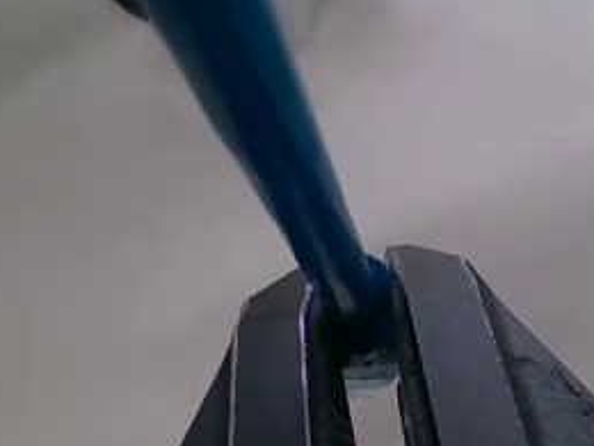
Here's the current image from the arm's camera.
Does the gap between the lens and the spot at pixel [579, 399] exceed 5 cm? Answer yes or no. Yes
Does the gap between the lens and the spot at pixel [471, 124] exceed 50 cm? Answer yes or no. No
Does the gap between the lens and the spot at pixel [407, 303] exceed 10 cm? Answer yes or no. No
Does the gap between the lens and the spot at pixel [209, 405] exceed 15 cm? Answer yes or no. No
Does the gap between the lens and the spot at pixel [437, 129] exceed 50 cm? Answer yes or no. No
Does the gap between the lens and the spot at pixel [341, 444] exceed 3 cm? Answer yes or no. Yes
